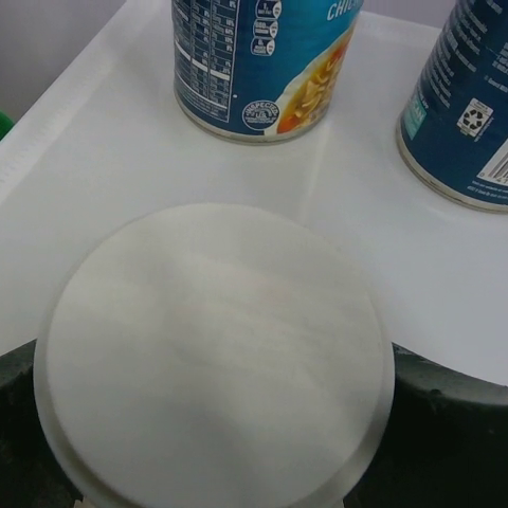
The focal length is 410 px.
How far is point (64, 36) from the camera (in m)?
0.364
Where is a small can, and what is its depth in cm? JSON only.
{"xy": [257, 62], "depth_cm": 16.6}
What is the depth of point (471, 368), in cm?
14.7
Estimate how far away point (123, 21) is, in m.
0.243
